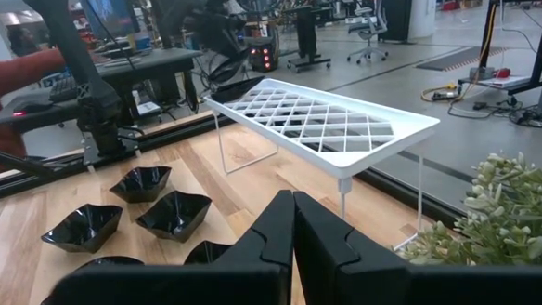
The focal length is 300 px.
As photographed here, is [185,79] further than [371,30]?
No

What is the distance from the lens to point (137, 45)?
135.6 cm

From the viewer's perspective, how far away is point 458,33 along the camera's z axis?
439.9cm

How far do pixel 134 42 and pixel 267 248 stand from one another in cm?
149.9

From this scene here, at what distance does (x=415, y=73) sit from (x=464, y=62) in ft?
1.71

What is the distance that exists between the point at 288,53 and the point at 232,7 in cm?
392.6

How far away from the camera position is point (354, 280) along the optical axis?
0.166ft

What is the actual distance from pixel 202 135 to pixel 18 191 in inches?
15.85

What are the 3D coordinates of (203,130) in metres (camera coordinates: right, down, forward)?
(-0.176, -0.057, 0.785)

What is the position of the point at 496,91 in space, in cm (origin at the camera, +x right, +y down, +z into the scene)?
(202.5, -54.5, 271.5)

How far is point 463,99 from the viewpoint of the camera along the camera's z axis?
2.63 metres

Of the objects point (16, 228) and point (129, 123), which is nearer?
point (16, 228)

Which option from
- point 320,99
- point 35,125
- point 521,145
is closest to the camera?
point 320,99

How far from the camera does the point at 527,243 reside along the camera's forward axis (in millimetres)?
126

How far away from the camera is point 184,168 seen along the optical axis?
0.62m

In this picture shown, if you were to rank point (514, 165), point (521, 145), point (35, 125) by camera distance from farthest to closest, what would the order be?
1. point (521, 145)
2. point (35, 125)
3. point (514, 165)

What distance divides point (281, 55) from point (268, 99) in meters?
4.00

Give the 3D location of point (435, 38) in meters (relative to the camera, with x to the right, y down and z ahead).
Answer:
(2.388, -1.650, 4.377)

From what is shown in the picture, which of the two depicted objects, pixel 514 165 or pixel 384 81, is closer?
pixel 514 165

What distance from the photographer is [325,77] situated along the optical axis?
3.61m

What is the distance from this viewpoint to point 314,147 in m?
0.33

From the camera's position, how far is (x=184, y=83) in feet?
4.42

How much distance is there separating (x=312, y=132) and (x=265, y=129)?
0.177 feet
